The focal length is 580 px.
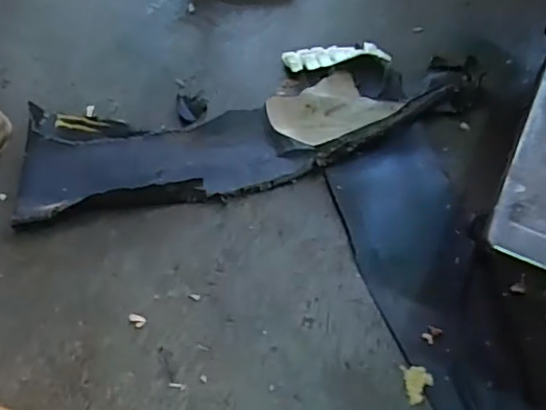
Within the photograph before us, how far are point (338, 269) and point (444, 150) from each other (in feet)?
0.64

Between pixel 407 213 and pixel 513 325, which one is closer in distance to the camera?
pixel 513 325

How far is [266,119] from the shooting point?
2.254ft

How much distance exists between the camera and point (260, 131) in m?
0.68

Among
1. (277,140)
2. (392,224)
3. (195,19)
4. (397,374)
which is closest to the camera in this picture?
(397,374)

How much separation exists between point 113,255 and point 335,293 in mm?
239

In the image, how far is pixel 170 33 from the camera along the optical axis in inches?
30.31

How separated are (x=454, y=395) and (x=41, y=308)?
1.353 ft

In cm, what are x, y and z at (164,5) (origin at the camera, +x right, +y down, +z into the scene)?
(-14.9, -27.2, 79.6)

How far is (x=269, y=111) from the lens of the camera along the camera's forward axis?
0.69 m

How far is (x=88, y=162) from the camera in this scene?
650mm

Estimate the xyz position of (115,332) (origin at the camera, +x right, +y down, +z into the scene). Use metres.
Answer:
(-0.156, 0.126, 0.577)

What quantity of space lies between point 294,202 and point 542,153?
30.6 cm

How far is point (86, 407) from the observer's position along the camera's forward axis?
54.4cm

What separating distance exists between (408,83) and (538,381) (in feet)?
1.17

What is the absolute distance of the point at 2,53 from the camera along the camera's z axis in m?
0.76

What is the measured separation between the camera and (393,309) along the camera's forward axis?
572 mm

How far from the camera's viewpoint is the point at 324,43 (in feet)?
2.44

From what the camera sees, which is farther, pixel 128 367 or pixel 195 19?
pixel 195 19

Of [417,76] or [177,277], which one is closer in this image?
[177,277]

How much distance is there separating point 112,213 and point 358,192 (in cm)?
27.2

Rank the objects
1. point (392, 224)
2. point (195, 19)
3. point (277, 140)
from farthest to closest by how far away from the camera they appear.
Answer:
point (195, 19) → point (277, 140) → point (392, 224)

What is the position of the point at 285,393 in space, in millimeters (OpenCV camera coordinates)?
(12, 176, 540)
